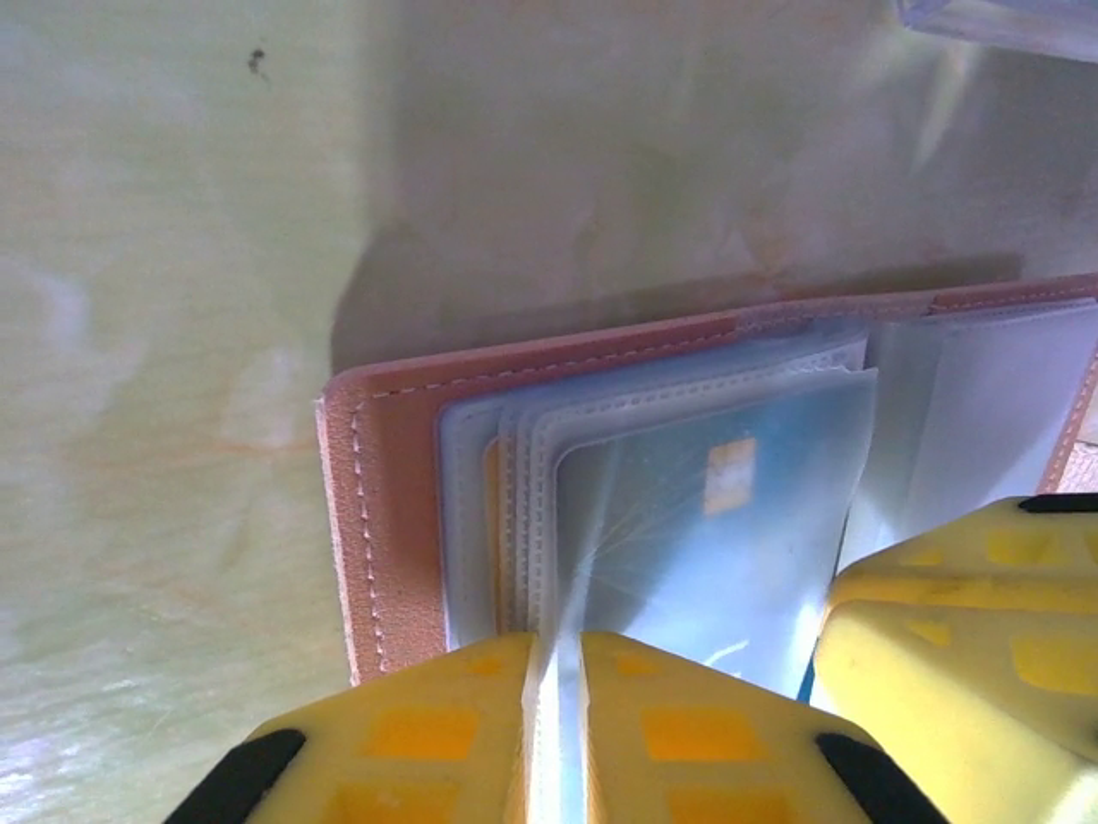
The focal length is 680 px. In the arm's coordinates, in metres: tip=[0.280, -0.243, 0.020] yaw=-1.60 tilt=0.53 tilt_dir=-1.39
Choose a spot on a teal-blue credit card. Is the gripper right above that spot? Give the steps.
Teal-blue credit card: at (687, 550)
Where the gripper would land: (556, 622)
Error right in the image ≈ 0.018 m
Error up in the image ≈ 0.010 m
Image right, in the arm's axes = (cos(yaw), sin(yaw)) = (cos(-1.60), sin(-1.60)) = (-0.029, -1.000)
Image up, in the arm's axes = (-sin(yaw), cos(yaw)) = (1.000, -0.029)
Move = error right × image right + error up × image up = 0.018 × (-0.029, -1.000) + 0.010 × (1.000, -0.029) = (0.009, -0.018) m
Goal = tip + move = (0.280, -0.243) + (0.009, -0.018) = (0.289, -0.261) m
Distance to move = √(0.009² + (-0.018)²) = 0.02012 m
Lined up (within 0.02 m)? 0.02012 ≥ 0.02, so no
